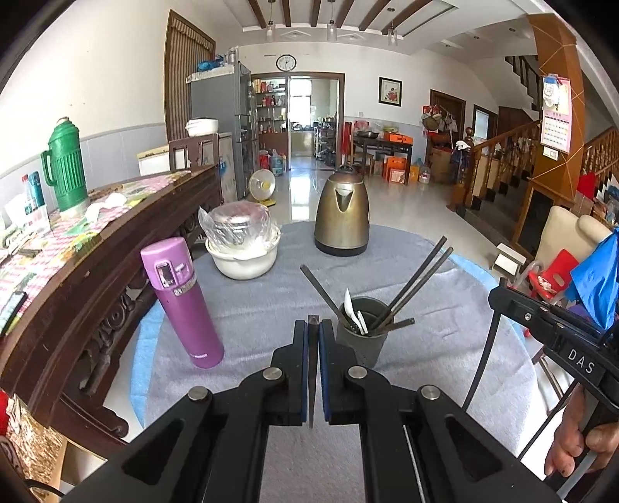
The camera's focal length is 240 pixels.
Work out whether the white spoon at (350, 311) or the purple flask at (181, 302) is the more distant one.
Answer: My answer is the white spoon.
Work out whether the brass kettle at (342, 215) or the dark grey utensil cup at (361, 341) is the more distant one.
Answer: My answer is the brass kettle.
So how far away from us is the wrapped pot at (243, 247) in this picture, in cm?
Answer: Its depth is about 49 cm.
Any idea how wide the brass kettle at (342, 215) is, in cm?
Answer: Probably around 14 cm.
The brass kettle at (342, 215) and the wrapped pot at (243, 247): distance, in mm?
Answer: Somewhere around 256 mm.
